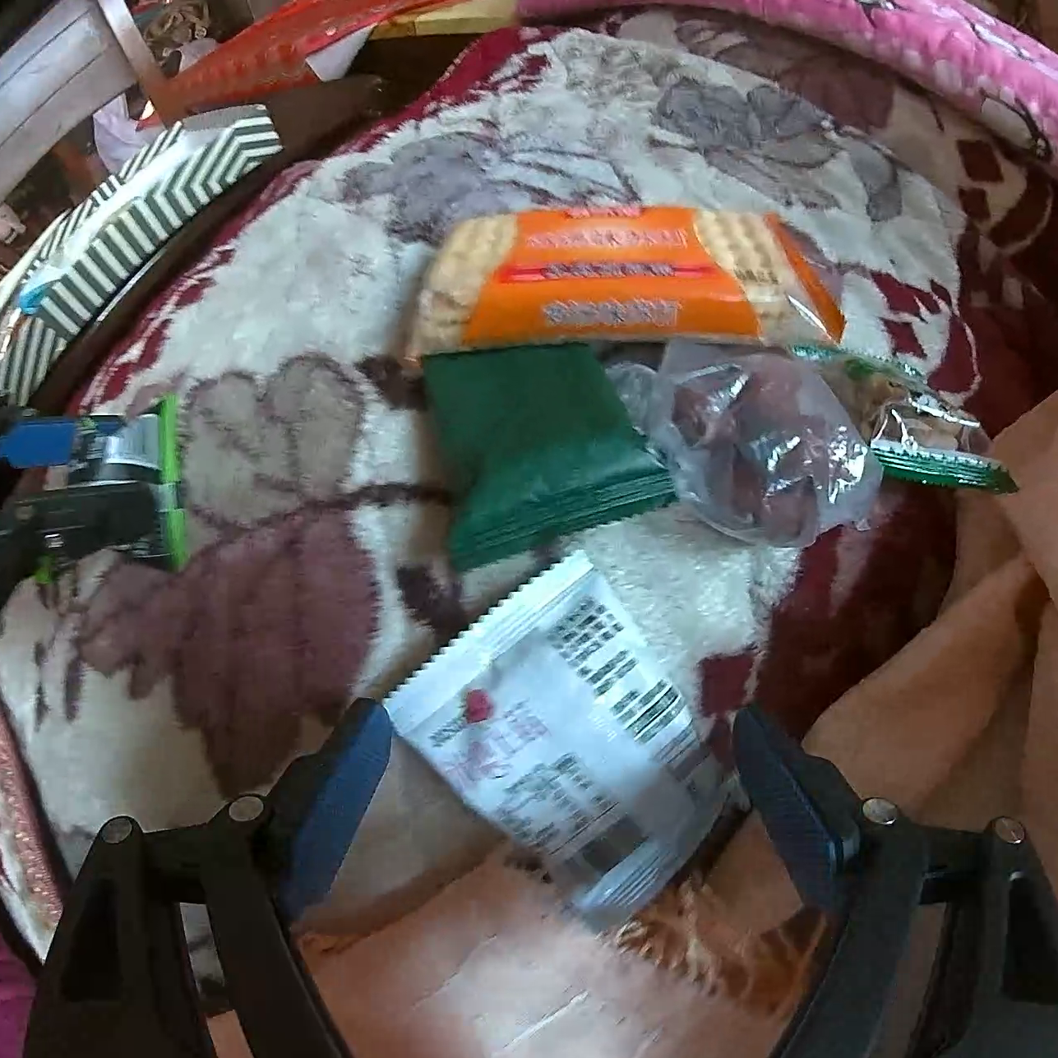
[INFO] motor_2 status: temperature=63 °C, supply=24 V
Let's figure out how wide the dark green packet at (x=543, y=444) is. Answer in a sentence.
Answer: The span of the dark green packet at (x=543, y=444) from edge to edge is 0.048 metres.
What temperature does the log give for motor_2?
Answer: The log gives a temperature of 63 °C for motor_2.
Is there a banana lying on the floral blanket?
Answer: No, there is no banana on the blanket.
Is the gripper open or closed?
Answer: It is open.
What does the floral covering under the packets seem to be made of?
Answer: It seems to be made of soft, fuzzy fabric.
